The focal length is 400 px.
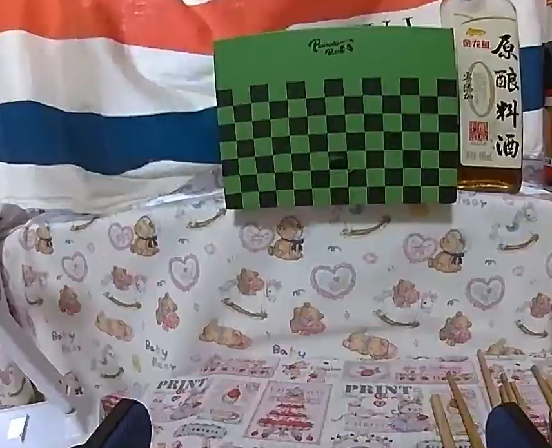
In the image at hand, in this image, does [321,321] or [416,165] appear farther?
[321,321]

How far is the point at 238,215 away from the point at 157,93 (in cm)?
14.3

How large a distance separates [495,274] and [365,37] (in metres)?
0.216

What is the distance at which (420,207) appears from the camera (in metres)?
0.293

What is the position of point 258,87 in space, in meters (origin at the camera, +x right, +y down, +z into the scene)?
(-0.014, -0.098, 0.274)

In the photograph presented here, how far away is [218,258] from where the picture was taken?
32.8 cm

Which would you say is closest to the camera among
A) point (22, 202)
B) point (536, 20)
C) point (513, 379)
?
point (513, 379)

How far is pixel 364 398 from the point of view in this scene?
0.275m

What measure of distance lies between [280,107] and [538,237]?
23.2 centimetres

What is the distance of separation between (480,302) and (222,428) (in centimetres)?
23.5

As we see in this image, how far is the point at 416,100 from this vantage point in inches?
10.08

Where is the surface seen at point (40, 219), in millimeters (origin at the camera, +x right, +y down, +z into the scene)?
(-254, -15, 375)

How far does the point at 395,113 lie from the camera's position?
0.857ft

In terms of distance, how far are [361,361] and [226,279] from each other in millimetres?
139

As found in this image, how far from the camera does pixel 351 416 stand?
254 millimetres

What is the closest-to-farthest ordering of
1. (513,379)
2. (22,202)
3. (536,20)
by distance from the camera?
(513,379) → (536,20) → (22,202)

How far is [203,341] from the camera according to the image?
34.8 centimetres

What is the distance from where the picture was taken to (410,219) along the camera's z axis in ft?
0.973

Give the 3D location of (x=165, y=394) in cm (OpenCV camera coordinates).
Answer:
(-10.0, 14.5, 31.5)

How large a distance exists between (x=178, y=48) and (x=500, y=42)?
0.924 feet

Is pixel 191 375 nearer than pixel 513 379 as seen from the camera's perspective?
No

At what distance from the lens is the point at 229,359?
1.153 feet
